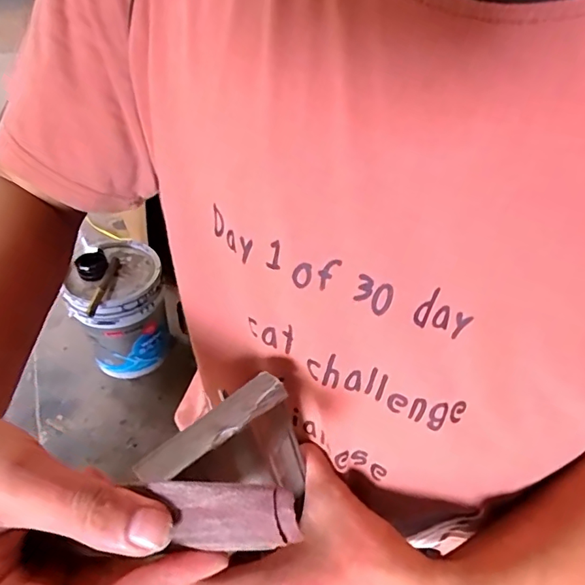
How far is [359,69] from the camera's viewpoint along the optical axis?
0.17 meters

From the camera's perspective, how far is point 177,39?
0.21 meters

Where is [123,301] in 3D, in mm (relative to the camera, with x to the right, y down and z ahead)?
(-528, 28, 1448)

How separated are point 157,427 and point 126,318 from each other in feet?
1.25

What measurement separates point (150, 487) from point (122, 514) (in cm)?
1.5

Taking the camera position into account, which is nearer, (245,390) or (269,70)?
(269,70)

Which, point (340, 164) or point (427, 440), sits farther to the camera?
point (427, 440)

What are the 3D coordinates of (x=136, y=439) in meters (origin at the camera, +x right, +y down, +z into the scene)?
(-0.509, 0.477, 1.508)

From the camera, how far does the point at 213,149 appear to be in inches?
8.54

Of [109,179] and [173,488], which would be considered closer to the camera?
[173,488]

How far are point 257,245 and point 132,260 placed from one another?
150.3cm

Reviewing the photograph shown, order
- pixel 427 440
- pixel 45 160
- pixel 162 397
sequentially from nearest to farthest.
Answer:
pixel 427 440, pixel 45 160, pixel 162 397

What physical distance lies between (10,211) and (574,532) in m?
0.40

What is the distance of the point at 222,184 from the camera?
0.22m

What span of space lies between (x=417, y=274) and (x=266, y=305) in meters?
0.08

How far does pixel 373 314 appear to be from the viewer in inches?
8.17

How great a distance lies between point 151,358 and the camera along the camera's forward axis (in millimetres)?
1655

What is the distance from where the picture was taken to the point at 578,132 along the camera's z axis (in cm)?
15.8

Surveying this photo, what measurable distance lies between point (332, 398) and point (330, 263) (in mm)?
74

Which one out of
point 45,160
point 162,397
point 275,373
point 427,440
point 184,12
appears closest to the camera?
point 184,12

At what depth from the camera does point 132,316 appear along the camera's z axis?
58.19 inches

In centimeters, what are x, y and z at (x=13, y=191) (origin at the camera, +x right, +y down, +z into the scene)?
(-20.3, -7.3, 33.6)

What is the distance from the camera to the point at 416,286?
198 mm
